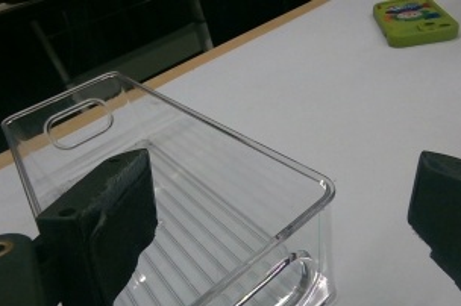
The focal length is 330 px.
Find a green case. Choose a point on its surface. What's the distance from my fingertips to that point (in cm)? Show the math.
Where the fingertips would meet: pixel (288, 187), depth ≈ 11.2 cm
Green case: pixel (414, 21), depth ≈ 40.4 cm
Forward = object depth - fingertip depth = 40.4 - 11.2 = 29.2 cm
Right of the fingertips ≈ 18.2 cm
Down from the fingertips ≈ -20.0 cm
Total distance = √(forward² + right² + down²) = √(29.2² + 18.2² + (-20.0)²) = 39.8 cm
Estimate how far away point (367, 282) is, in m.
0.17
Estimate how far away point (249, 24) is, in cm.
241.5
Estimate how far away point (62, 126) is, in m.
0.45
